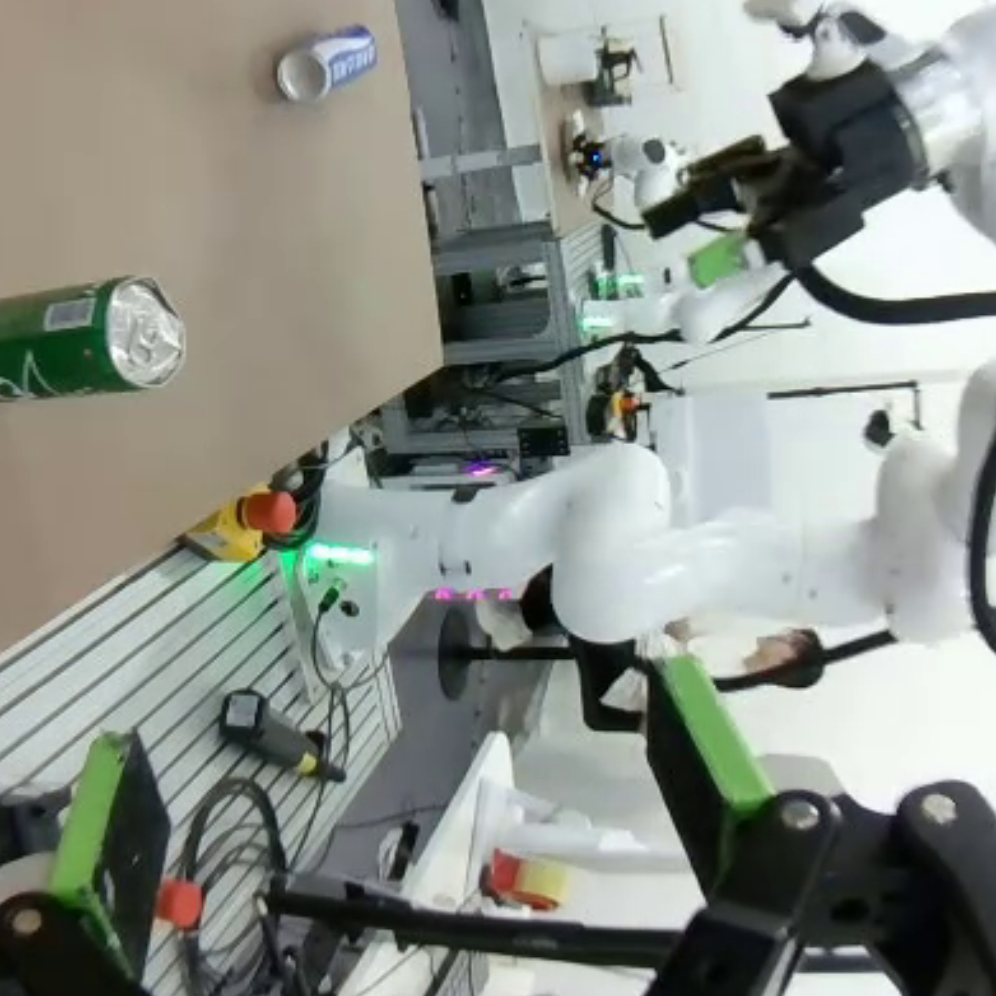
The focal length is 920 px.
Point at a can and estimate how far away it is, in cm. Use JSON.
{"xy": [105, 334], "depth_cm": 37.8}
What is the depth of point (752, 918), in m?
0.083
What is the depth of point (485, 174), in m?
3.910
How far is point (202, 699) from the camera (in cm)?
83.8
